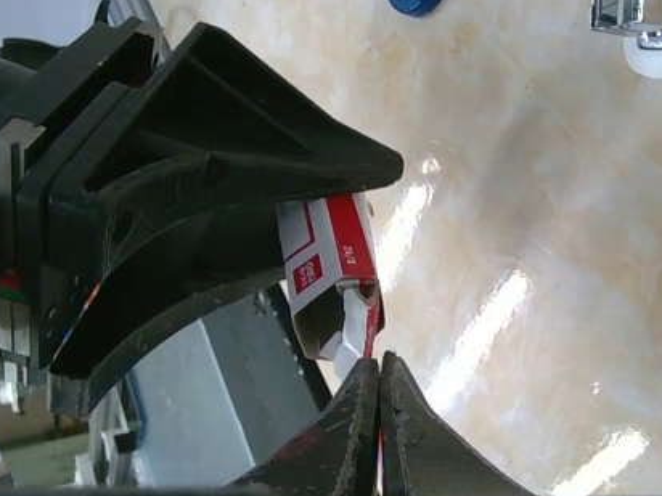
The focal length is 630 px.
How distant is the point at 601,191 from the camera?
187mm

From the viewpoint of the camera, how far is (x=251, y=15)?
40.7 centimetres

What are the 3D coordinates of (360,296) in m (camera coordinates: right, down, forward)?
(0.008, 0.013, 0.170)

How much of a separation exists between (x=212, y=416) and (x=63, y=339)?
1.295 feet

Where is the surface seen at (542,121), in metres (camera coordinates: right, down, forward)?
(0.070, -0.042, 0.206)

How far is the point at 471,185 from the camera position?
0.785ft

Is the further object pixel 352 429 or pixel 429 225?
pixel 429 225

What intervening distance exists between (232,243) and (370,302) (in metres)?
0.065

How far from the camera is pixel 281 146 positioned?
0.198 meters

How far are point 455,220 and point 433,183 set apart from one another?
2.0 cm

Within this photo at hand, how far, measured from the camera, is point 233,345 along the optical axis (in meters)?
0.481

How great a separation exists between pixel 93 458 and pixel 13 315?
3.277ft

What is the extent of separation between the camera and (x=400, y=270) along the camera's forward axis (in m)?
0.287

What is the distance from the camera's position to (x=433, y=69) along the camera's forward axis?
10.01 inches

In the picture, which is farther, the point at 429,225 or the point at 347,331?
the point at 429,225

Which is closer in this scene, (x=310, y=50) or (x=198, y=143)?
(x=198, y=143)

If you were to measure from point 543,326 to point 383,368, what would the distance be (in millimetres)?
101

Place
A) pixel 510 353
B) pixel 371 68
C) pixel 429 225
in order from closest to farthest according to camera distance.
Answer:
1. pixel 510 353
2. pixel 429 225
3. pixel 371 68

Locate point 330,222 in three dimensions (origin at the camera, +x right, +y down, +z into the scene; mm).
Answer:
(0, -7, 188)

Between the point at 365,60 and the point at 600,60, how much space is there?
133mm

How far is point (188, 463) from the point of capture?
0.633 m

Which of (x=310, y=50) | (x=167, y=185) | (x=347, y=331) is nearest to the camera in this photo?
(x=167, y=185)

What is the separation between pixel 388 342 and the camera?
302 mm
